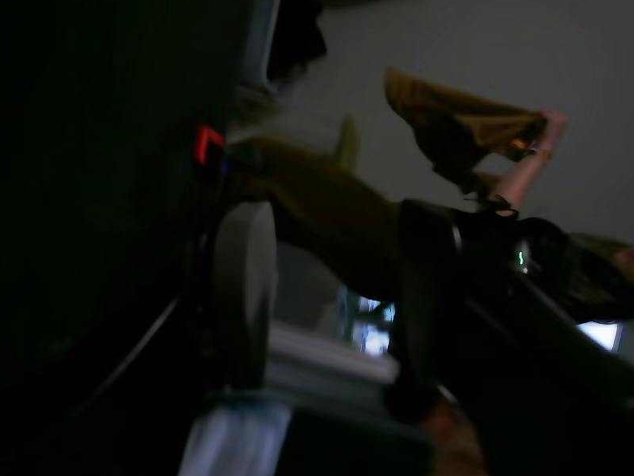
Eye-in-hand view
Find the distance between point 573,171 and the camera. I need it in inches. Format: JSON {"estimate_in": 63.5}
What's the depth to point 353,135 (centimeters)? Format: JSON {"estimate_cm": 151.2}
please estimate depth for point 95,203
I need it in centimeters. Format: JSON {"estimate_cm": 29.1}
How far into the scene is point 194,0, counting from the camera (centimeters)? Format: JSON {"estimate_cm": 34.9}
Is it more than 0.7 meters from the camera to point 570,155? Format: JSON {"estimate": true}
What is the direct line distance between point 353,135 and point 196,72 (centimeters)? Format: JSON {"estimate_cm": 117.7}
